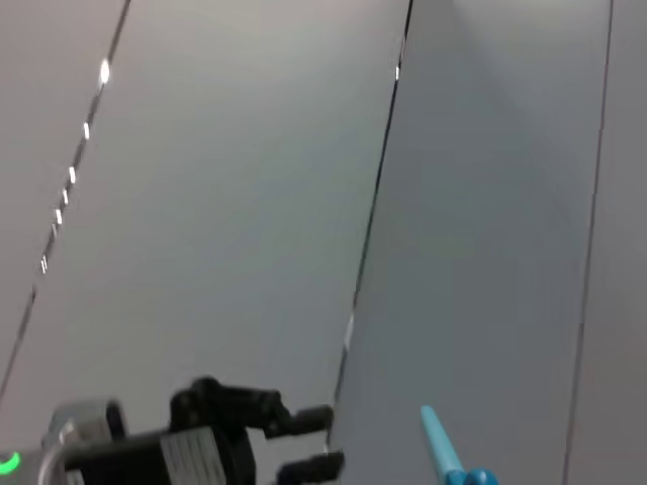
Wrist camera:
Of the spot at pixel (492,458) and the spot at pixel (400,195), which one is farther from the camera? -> The spot at pixel (400,195)
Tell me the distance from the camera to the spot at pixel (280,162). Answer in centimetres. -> 86.1 centimetres
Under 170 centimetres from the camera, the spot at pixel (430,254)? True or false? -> True
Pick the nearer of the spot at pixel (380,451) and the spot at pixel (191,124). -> The spot at pixel (380,451)
